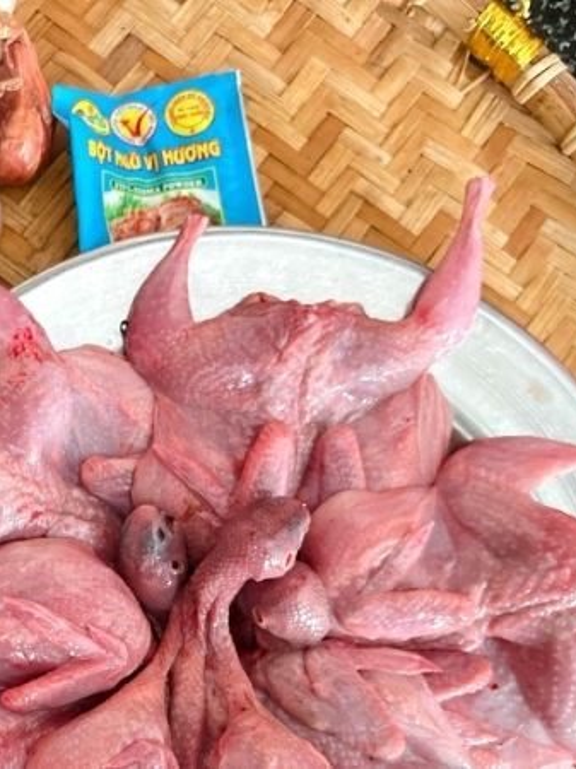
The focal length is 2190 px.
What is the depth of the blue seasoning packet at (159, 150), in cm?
80.1
